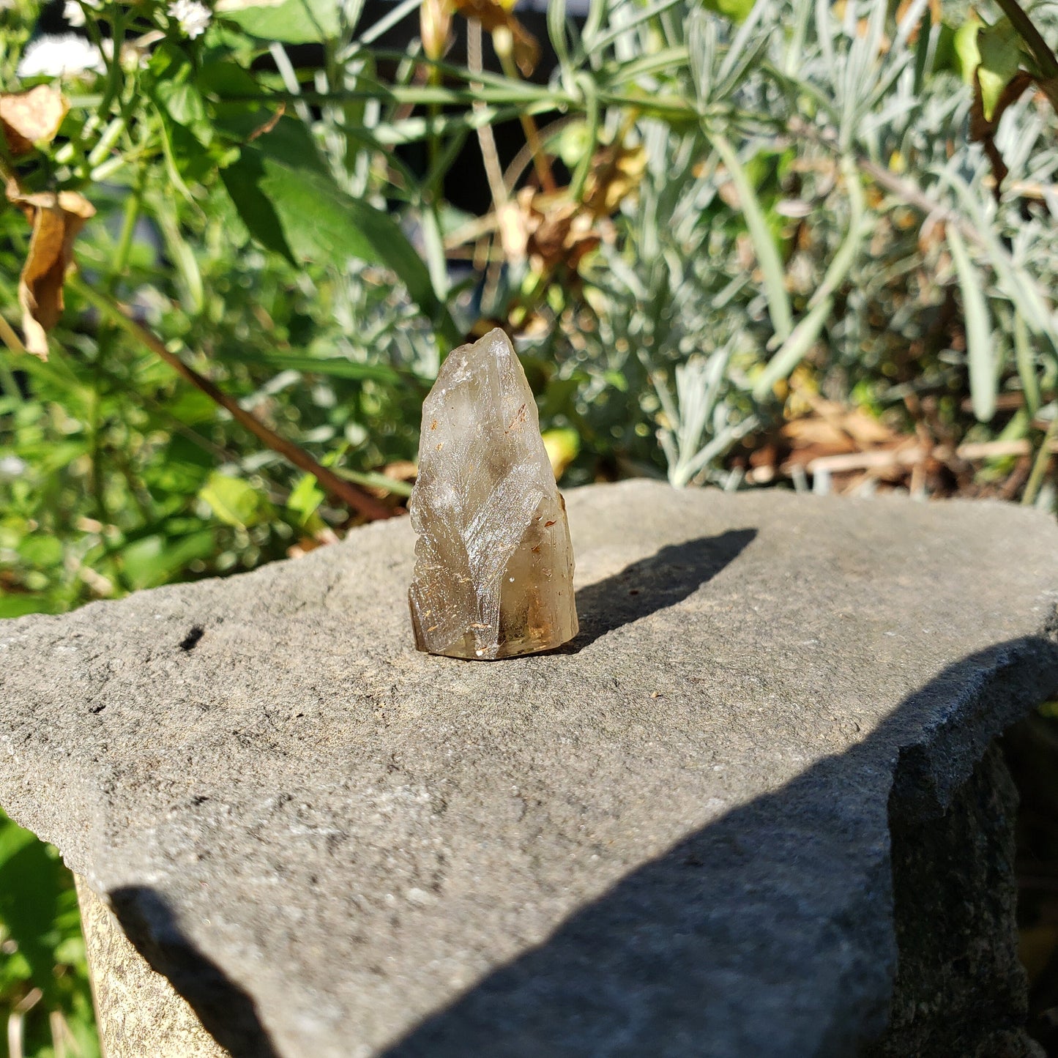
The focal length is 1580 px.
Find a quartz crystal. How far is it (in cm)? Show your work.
Pixel: (487, 515)
Edge pixels: (478, 344), (497, 655)
Apparent size = √((497 - 478)² + (655 - 344)²) = 312 px
True size ≈ 5.7 cm
Distance = focal length · true size / apparent size = 1580 · 5.7 / 312 = 28.9 cm
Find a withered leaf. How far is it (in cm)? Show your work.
Pixel: (47, 258)
Edge pixels: (35, 354), (58, 192)
Apparent size = √((58 - 35)² + (354 - 192)²) = 164 px
True size ≈ 3.2 cm
Distance = focal length · true size / apparent size = 1580 · 3.2 / 164 = 30.8 cm
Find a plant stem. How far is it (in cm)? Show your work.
Pixel: (237, 411)
Edge pixels: (69, 282), (389, 516)
Apparent size = √((389 - 69)² + (516 - 282)²) = 396 px
True size ≈ 9.1 cm
Distance = focal length · true size / apparent size = 1580 · 9.1 / 396 = 36.3 cm
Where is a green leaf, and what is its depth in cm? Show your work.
Pixel: (325, 225)
Edge pixels: (228, 168), (458, 334)
Apparent size = √((458 - 228)² + (334 - 168)²) = 284 px
True size ≈ 6.0 cm
Distance = focal length · true size / apparent size = 1580 · 6.0 / 284 = 33.4 cm
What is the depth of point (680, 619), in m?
0.305
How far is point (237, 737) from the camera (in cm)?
26.8
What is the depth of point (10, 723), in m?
0.271
